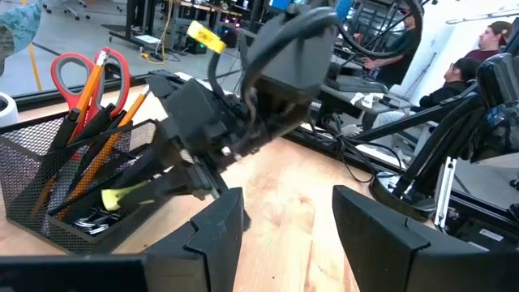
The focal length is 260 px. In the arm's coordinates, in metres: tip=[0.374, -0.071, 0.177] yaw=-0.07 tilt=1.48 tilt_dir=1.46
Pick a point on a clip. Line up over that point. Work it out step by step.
Clip: pixel (99, 228)
Where the gripper would land: below the picture
Error right in the picture ≈ -0.115 m
Error up in the picture ≈ 0.092 m
Picture right, in the arm's axes = (cos(yaw), sin(yaw)) = (cos(-0.07), sin(-0.07)) = (0.998, -0.070)
Picture up, in the arm's axes = (-sin(yaw), cos(yaw)) = (0.070, 0.998)
Move = error right × picture right + error up × picture up = -0.115 × (0.998, -0.070) + 0.092 × (0.070, 0.998) = (-0.108, 0.100) m
Target = tip + move = (0.374, -0.071) + (-0.108, 0.100) = (0.266, 0.029) m
Length of the move = √((-0.108)² + 0.100²) = 0.147 m
Lined up before the move (within 0.02 m)? 0.147 ≥ 0.02, so no
